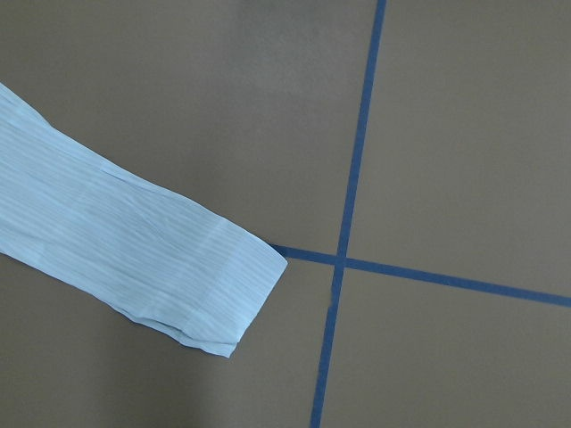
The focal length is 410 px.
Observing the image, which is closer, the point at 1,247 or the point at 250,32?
the point at 1,247

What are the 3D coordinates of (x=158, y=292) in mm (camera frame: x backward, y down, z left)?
(-386, 74, 120)

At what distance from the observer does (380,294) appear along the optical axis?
0.412 meters

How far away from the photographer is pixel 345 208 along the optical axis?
41.7 cm

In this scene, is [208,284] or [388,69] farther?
[388,69]

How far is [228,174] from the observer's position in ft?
1.336

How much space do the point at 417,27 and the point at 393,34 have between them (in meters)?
0.028

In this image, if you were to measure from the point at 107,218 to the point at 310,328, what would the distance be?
8.65 inches

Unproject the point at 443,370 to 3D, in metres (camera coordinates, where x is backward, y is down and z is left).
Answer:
(-0.411, 0.158, -0.157)

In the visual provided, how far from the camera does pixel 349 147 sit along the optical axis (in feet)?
1.391

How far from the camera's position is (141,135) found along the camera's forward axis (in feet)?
1.318

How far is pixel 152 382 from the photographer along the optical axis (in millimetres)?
379

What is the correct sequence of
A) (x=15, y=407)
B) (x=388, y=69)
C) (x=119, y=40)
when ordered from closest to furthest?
(x=15, y=407) → (x=119, y=40) → (x=388, y=69)

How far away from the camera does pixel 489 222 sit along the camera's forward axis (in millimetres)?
433

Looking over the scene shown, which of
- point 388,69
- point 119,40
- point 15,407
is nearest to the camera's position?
point 15,407

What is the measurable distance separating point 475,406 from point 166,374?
0.305 meters

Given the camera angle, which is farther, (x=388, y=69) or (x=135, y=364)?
(x=388, y=69)

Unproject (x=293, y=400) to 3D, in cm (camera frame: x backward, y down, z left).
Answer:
(-39.2, 17.9, -0.6)

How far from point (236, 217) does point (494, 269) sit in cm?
27.2

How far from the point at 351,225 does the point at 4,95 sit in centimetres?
35.7

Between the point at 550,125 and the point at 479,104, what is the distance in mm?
85

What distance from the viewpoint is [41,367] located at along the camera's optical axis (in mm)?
369

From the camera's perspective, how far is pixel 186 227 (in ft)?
1.299
